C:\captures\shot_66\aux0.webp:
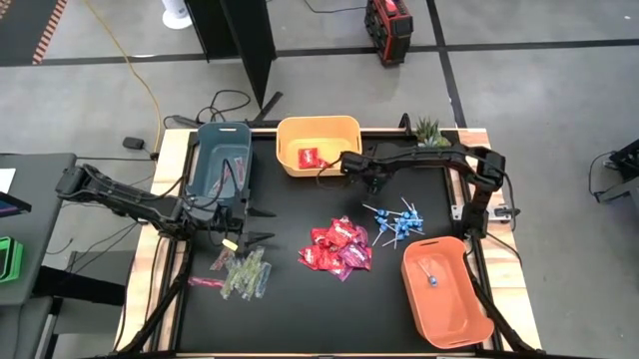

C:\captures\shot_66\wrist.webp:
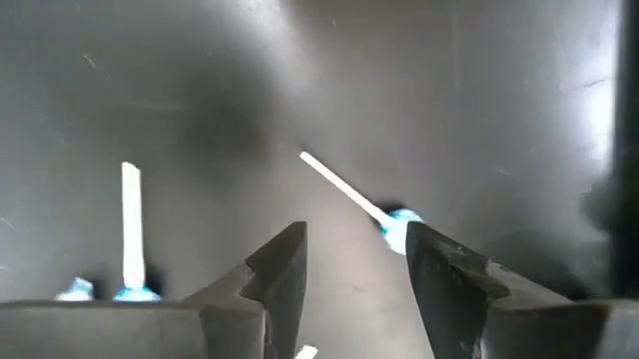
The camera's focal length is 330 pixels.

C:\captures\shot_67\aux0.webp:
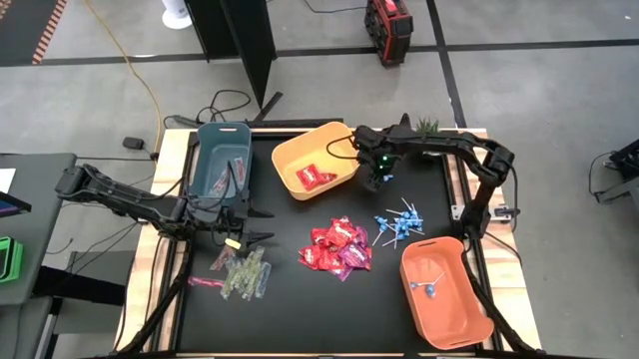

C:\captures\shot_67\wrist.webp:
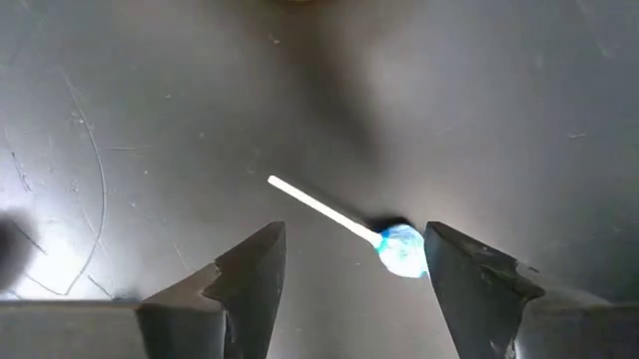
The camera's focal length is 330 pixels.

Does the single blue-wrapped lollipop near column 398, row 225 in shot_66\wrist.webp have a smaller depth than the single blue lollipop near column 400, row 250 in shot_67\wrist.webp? No.
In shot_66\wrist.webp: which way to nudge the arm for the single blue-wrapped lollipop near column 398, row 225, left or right right
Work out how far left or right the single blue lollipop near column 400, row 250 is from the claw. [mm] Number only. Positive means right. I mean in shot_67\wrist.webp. 22
